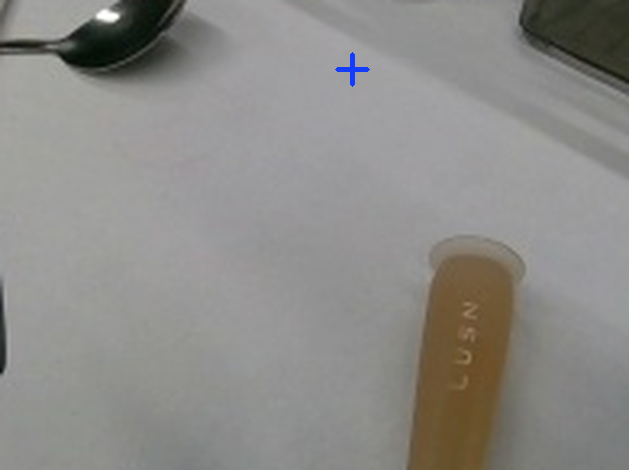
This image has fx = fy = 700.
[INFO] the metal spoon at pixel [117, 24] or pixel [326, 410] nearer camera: Pixel [326, 410].
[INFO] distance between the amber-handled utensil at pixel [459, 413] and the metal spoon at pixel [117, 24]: 0.158 meters.
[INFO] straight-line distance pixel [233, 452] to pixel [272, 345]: 0.025 meters.
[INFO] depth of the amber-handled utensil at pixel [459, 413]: 0.138 meters.
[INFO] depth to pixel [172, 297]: 0.170 meters.
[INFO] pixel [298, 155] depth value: 0.198 meters.
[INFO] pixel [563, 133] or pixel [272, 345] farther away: Pixel [563, 133].
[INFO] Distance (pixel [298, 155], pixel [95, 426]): 0.090 meters.
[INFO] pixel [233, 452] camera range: 0.146 meters.
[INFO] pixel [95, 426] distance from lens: 0.150 meters.
